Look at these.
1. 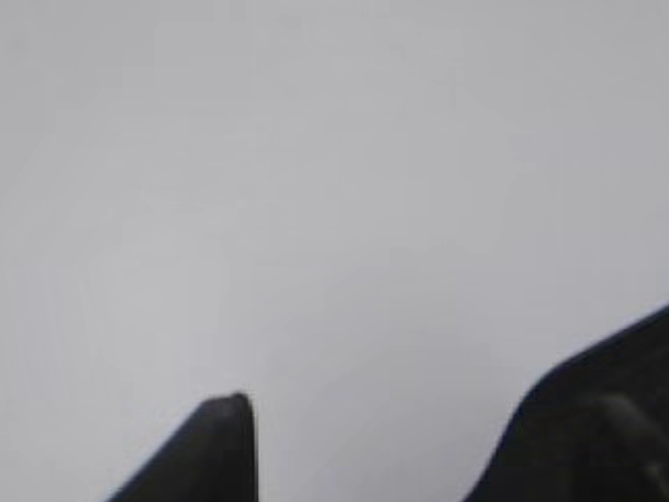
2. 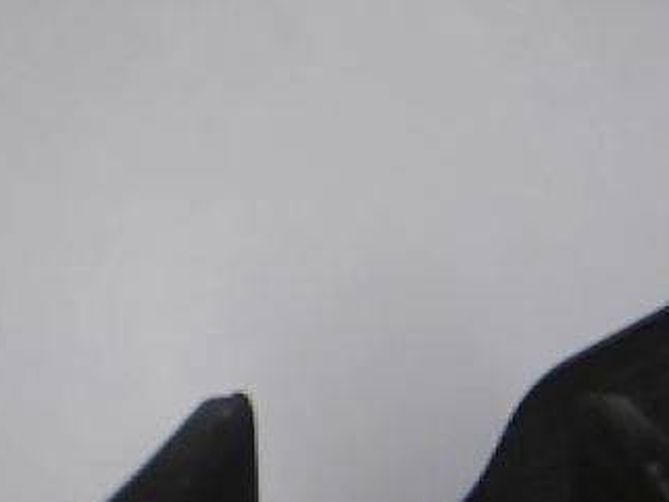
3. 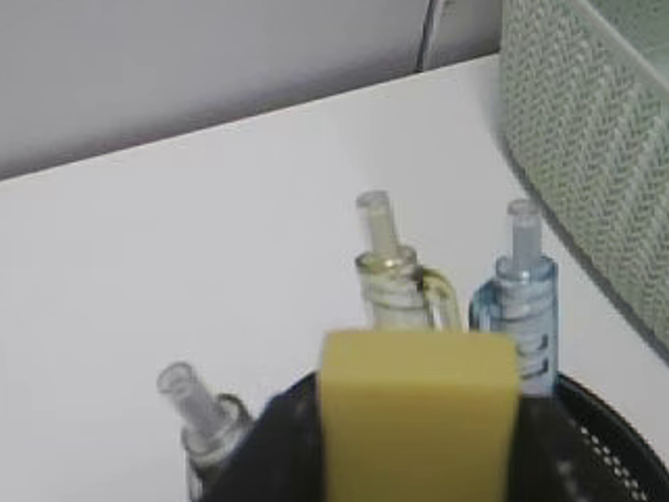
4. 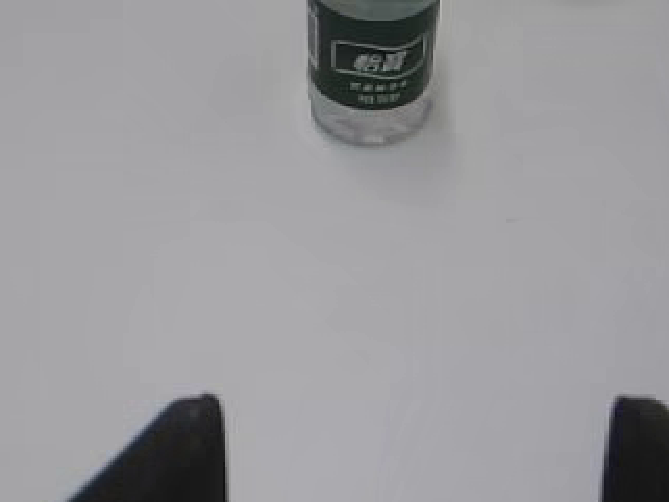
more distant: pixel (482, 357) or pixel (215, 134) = Pixel (215, 134).
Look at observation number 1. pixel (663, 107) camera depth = 344 mm.
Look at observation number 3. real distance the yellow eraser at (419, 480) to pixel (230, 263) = 220 mm.
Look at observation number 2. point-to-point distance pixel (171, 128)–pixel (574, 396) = 712 mm.
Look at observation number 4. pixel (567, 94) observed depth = 495 mm.
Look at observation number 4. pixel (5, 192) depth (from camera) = 452 mm.
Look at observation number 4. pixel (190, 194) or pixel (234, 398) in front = Pixel (234, 398).
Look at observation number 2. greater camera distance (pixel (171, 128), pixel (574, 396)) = Pixel (574, 396).
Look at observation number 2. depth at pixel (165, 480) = 98 mm.
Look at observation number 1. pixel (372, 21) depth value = 360 mm.
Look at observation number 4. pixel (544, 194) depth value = 454 mm.
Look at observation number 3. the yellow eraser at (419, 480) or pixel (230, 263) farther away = Pixel (230, 263).
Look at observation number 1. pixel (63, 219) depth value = 338 mm.
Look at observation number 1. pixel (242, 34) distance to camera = 360 mm.
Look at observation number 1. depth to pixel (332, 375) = 317 mm.
